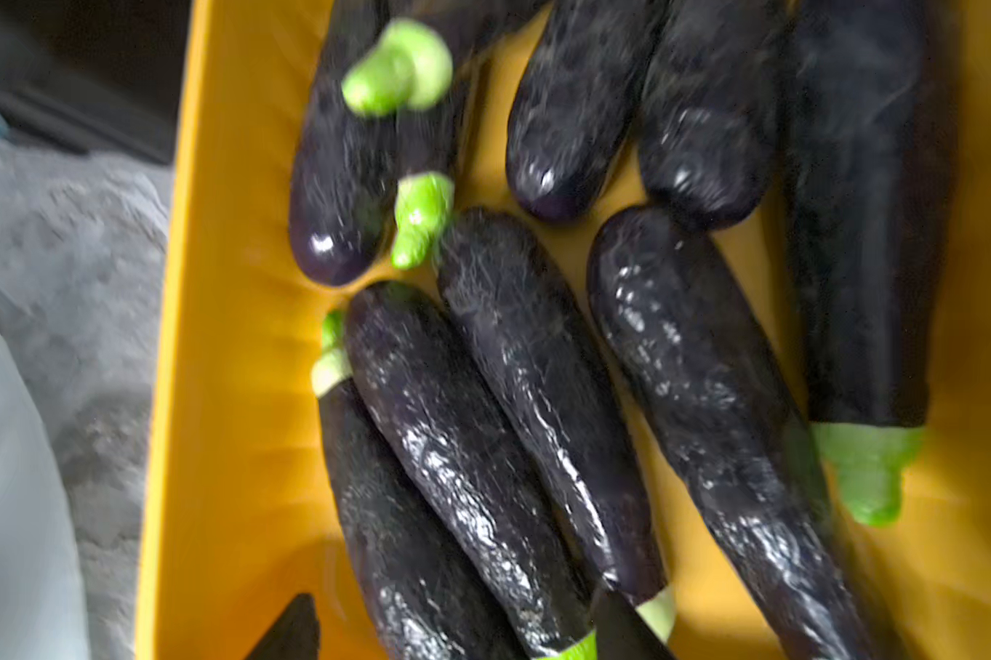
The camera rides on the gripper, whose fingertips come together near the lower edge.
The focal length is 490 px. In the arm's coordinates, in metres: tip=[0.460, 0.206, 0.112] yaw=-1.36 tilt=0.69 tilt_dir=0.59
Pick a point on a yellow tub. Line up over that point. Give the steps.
Yellow tub: pixel (229, 371)
Spot straight below the gripper: (523, 552)
Gap right in the image ≈ -0.109 m
Gap up in the image ≈ 0.056 m
Image right, in the arm's axes = (cos(yaw), sin(yaw)) = (cos(-1.36), sin(-1.36)) = (0.209, -0.978)
Image up, in the arm's axes = (-sin(yaw), cos(yaw)) = (0.978, 0.209)
Move = gap right · image right + gap up · image up = -0.109 · (0.209, -0.978) + 0.056 · (0.978, 0.209) = (0.032, 0.118) m
Target = tip + move = (0.460, 0.206) + (0.032, 0.118) = (0.492, 0.324) m
Distance to move = √(0.032² + 0.118²) = 0.122 m
Lined up before the move (within 0.02 m)? 0.122 ≥ 0.02, so no
